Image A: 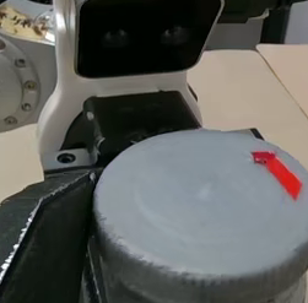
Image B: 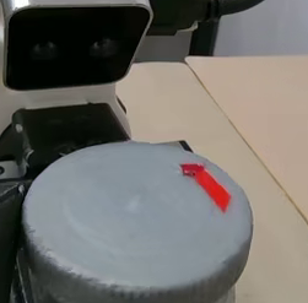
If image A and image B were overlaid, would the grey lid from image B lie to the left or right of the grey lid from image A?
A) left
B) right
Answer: A
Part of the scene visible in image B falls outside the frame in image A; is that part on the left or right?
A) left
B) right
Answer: B
